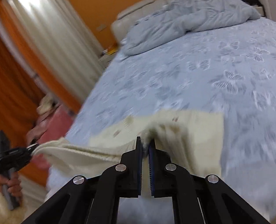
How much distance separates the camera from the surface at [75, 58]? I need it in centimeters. Approximately 174.6 centimeters.
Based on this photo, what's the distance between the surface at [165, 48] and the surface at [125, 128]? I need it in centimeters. Approximately 76.2 centimeters.
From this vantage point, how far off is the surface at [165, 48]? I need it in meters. Approximately 0.982 meters.
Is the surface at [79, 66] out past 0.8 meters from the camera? Yes.
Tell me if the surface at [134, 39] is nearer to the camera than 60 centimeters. No.
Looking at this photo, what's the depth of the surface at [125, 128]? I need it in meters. Approximately 0.555 meters.
